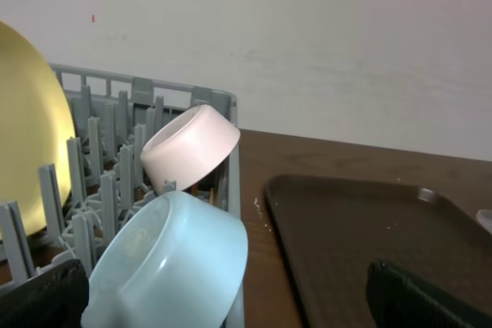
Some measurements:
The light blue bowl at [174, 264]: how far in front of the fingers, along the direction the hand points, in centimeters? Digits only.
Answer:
4.5
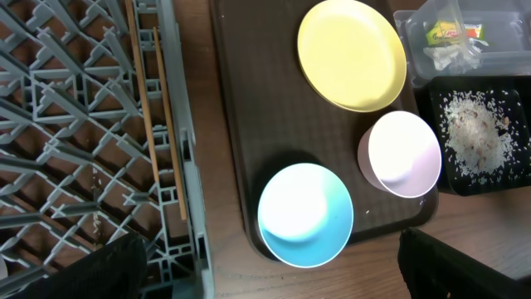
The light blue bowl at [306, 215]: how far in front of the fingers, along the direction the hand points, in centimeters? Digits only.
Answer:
21.4
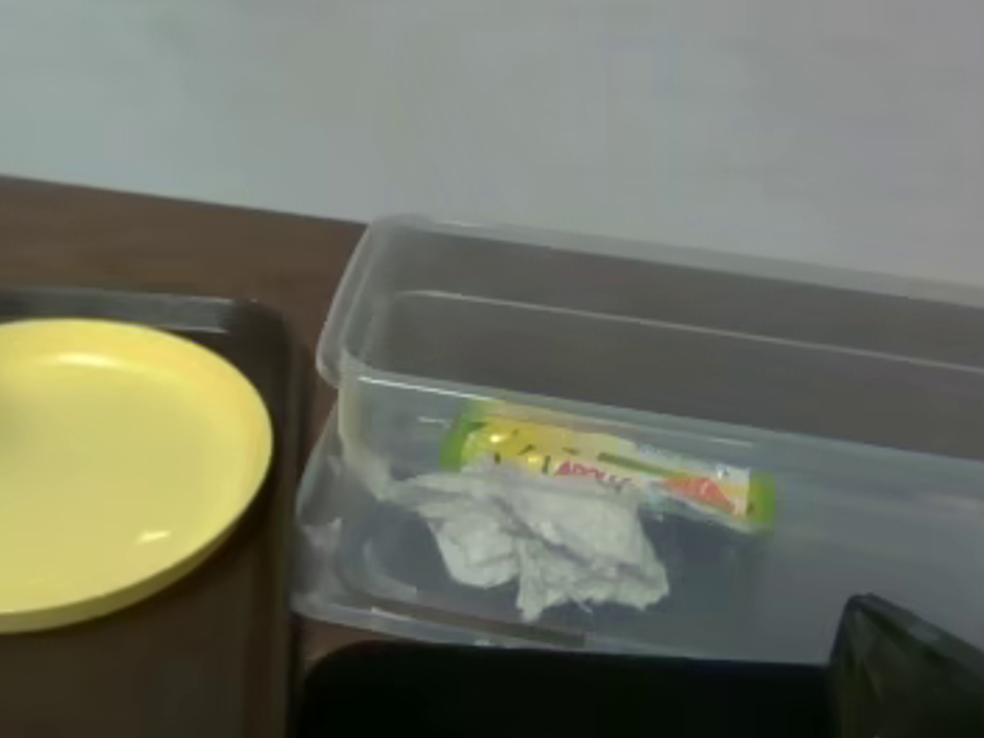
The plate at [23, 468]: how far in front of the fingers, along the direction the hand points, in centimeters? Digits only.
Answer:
24.3
